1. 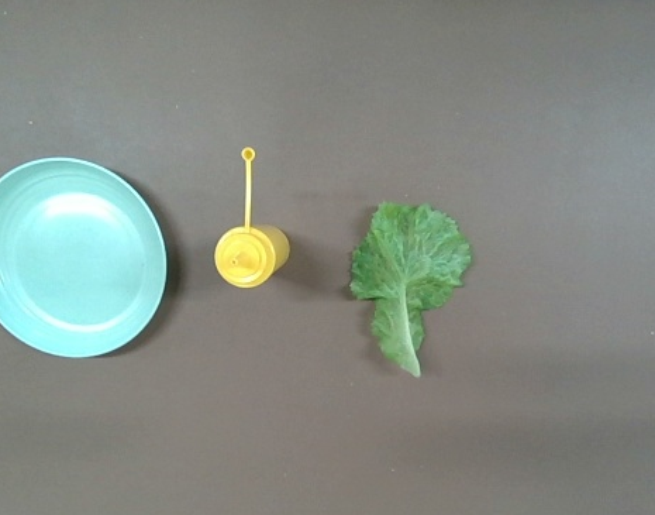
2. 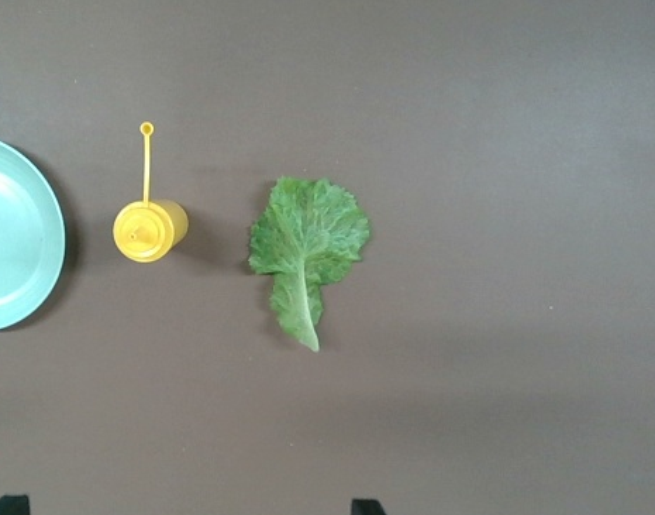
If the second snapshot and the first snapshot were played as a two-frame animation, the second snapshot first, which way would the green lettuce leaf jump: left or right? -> Right.
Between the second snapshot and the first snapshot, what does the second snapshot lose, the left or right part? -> Left.
